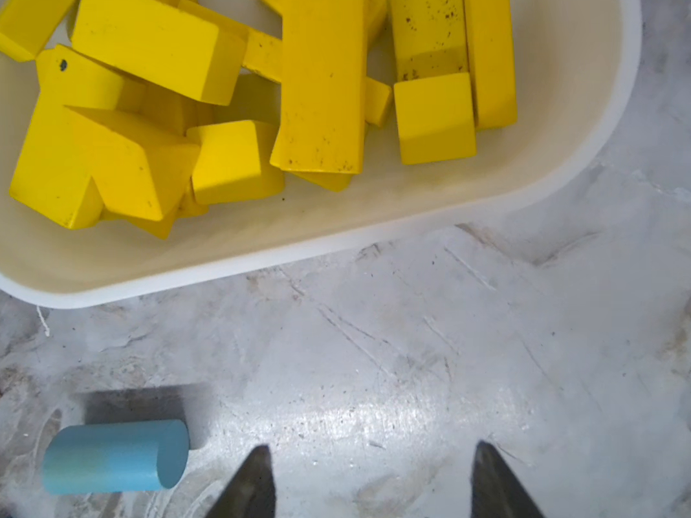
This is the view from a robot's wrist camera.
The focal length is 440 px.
Please tell me whether the small yellow block at (432,100) or the pale blue cylinder at (118,456) is farther from the camera. Answer in a sentence. It would be the pale blue cylinder.
Can you tell whether the small yellow block at (432,100) is broader than 5 cm? no
